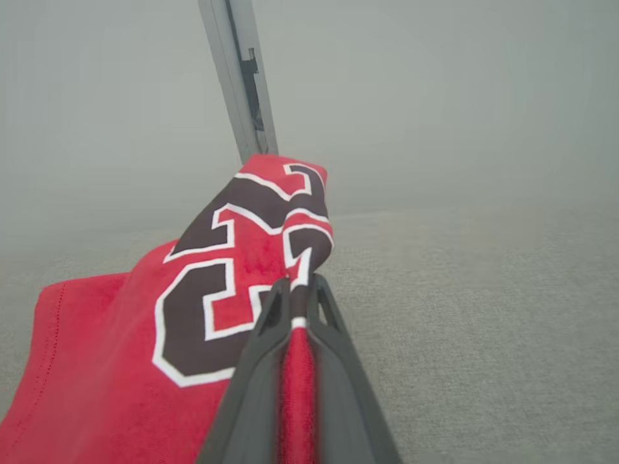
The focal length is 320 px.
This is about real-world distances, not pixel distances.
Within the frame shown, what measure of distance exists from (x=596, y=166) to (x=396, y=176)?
32.7 centimetres

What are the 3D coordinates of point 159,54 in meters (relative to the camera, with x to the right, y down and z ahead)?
(-0.229, -0.271, 0.491)

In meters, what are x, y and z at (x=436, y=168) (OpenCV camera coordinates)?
(0.220, -0.110, 0.574)

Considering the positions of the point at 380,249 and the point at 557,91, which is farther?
the point at 557,91

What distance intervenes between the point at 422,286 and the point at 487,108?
1.340ft

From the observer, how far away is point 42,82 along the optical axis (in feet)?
1.681

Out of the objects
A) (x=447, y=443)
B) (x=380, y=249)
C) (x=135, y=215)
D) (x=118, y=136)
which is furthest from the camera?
(x=135, y=215)

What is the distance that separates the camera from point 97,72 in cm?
50.4

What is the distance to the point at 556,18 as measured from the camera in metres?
0.443

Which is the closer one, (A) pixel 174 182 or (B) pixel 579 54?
(B) pixel 579 54

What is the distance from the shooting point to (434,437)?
148 millimetres

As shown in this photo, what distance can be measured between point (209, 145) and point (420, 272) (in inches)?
17.92

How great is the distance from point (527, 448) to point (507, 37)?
515 mm

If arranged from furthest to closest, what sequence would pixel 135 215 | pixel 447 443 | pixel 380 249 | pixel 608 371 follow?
pixel 135 215, pixel 380 249, pixel 608 371, pixel 447 443

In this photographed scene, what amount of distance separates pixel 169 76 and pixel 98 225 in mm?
370

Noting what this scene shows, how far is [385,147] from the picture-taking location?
55.8 cm

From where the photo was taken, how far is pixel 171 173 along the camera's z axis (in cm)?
60.0

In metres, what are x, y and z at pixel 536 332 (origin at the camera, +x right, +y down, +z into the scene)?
(0.139, 0.061, 0.193)

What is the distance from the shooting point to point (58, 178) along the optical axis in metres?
0.610

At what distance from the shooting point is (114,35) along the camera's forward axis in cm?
47.7

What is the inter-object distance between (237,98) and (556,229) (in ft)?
1.523

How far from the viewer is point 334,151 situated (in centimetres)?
56.8

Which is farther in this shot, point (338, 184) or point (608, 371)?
point (338, 184)
